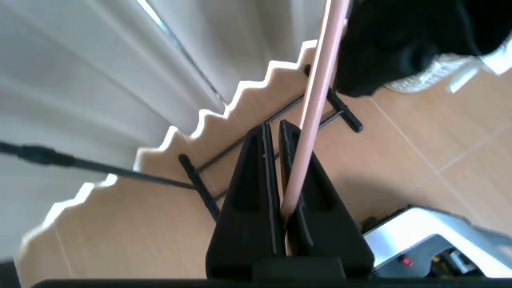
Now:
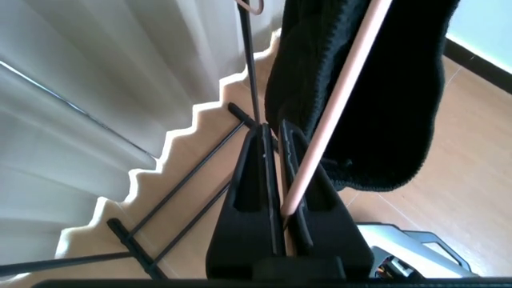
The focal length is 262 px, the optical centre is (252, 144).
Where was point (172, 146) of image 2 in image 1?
[241, 96]
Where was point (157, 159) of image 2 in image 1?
[226, 105]
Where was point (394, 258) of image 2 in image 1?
[454, 251]
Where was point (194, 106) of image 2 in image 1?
[271, 62]
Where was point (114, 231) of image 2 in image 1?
[183, 164]
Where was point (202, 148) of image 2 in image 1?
[271, 104]
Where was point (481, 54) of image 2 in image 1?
out of view
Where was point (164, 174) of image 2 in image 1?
[230, 122]
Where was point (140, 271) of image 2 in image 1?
[201, 204]
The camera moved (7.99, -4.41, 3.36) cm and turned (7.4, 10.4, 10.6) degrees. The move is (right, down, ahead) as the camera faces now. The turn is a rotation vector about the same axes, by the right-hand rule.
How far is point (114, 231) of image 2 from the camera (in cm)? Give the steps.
Same point in image 1: (183, 164)
Lens distortion: small
With the camera's turn undone = (183, 164) rotated by (-7.4, -10.4, -10.6) degrees = (136, 219)
Disparity in x = 136 - 114 = 22 px
Pixels from centre = 136 - 252 = -116 px
Depth = (focal length * move right - pixels from centre * move ahead) / disparity = (262 * 7.99 - (-116) * 3.36) / 22 = (2093.38 - (-389.76)) / 22 = 2483.14 / 22 = 112.9 cm
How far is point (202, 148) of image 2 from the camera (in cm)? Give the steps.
Same point in image 1: (271, 104)
Lens distortion: small
With the camera's turn undone = (271, 104) rotated by (-7.4, -10.4, -10.6) degrees = (219, 140)
Disparity in x = 219 - 202 = 17 px
Pixels from centre = 219 - 252 = -33 px
Depth = (focal length * move right - pixels from centre * move ahead) / disparity = (262 * 7.99 - (-33) * 3.36) / 17 = (2093.38 - (-110.88)) / 17 = 2204.26 / 17 = 129.7 cm
